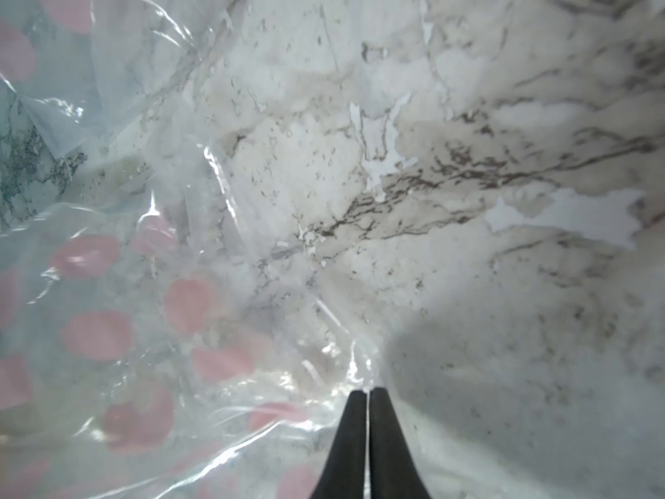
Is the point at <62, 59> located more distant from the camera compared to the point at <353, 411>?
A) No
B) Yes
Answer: B
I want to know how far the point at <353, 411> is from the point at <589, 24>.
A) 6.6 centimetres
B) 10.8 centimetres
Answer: B
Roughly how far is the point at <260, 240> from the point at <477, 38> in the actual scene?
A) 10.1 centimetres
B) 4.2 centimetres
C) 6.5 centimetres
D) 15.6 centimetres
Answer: A
